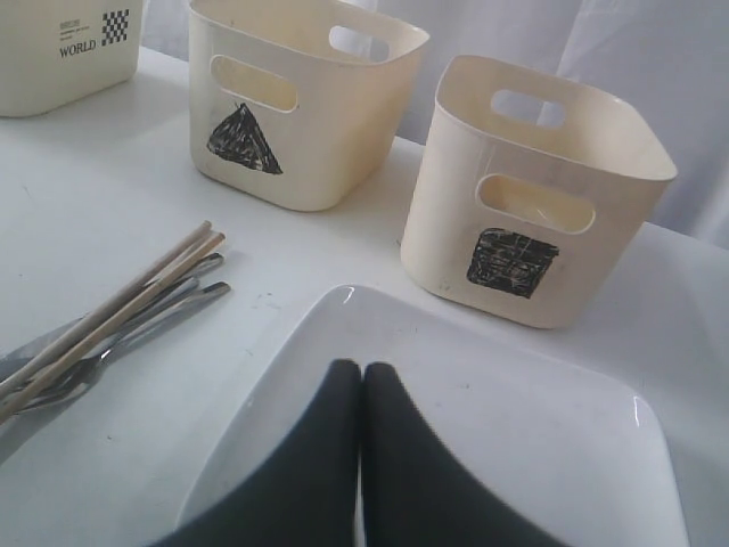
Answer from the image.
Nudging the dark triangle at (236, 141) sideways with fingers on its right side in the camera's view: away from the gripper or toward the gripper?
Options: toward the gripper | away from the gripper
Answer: away from the gripper
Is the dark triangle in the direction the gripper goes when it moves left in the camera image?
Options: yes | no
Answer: yes
